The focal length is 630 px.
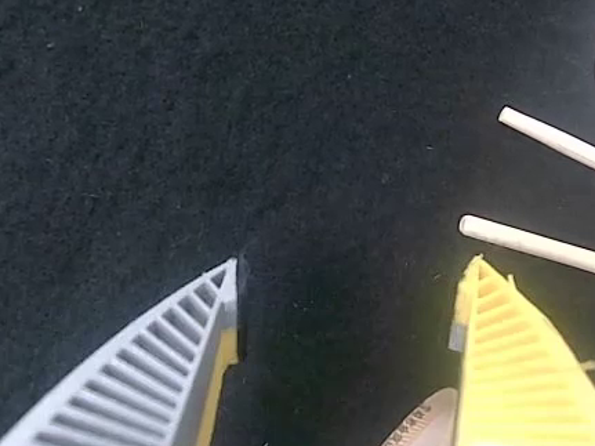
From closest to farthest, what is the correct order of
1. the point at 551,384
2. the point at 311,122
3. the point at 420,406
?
1. the point at 551,384
2. the point at 420,406
3. the point at 311,122

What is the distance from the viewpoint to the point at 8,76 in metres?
0.170

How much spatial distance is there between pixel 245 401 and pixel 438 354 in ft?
0.168

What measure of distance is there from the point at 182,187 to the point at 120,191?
16 millimetres

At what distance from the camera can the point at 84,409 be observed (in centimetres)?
8.3

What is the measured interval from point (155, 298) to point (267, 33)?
82 mm

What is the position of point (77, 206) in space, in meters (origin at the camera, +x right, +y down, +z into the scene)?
(-0.057, -0.004, 0.164)

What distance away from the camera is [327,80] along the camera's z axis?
0.181m

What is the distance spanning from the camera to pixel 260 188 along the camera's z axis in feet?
0.560

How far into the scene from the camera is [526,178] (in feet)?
0.592

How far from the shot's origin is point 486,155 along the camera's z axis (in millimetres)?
181

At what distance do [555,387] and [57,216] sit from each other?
0.405 ft

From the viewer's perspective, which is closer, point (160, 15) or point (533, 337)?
point (533, 337)

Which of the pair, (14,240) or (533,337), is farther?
(14,240)

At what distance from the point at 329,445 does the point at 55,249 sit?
0.084m

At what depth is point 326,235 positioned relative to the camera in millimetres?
170

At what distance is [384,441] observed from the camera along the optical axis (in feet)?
0.520

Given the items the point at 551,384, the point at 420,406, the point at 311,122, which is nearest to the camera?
the point at 551,384

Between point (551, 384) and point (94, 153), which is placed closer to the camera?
point (551, 384)

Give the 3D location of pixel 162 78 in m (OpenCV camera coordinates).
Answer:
(-0.038, -0.041, 0.175)

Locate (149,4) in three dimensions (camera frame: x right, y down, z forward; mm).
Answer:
(-43, -63, 180)

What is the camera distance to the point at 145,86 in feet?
0.570

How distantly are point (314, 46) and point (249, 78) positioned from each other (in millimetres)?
22
